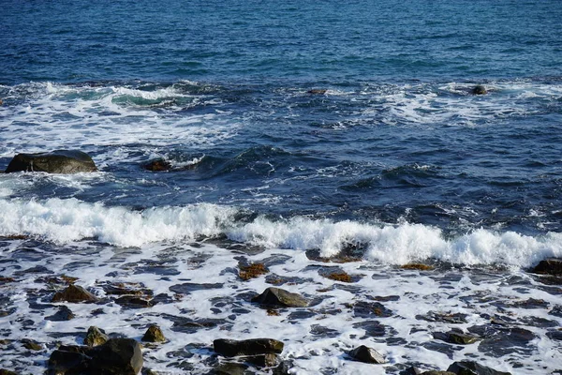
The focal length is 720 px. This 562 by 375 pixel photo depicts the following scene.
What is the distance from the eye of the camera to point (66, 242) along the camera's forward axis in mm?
16797

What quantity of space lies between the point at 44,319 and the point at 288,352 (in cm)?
437

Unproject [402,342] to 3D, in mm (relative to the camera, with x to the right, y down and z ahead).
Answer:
(1990, 2543, 11789)

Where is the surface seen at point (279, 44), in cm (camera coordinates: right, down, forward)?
(-9, -888, 4466)

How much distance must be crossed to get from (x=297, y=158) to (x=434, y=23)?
109 ft

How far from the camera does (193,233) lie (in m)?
17.4

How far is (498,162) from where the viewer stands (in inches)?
878

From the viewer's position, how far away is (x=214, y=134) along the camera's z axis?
84.9ft

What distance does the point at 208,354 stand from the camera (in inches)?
445

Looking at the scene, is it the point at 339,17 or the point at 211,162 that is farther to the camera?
the point at 339,17

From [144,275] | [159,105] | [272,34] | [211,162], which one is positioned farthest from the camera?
[272,34]

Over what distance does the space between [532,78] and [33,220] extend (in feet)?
83.8

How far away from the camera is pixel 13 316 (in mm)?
12617

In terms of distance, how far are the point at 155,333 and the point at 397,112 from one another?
18.8 m

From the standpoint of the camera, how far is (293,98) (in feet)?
102

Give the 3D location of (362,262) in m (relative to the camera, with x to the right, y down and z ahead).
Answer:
(1.77, 1.62, 15.68)

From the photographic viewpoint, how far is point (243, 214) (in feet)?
59.6

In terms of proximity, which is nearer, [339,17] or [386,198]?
[386,198]

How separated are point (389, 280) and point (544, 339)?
11.4ft

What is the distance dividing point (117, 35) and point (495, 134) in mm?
32052

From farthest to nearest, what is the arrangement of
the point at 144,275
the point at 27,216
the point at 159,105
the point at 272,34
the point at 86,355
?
the point at 272,34
the point at 159,105
the point at 27,216
the point at 144,275
the point at 86,355

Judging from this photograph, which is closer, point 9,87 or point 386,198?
point 386,198

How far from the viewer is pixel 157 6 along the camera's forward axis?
6456 centimetres
